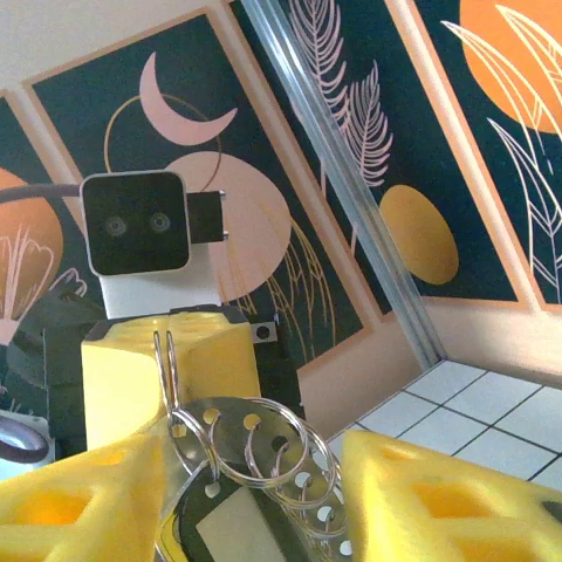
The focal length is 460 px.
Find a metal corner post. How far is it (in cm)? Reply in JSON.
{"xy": [267, 16], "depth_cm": 76.3}
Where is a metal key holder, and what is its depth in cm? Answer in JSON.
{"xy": [256, 433], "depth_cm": 11.2}
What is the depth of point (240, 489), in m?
0.110
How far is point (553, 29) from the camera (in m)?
0.415
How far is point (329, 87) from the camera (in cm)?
75.4
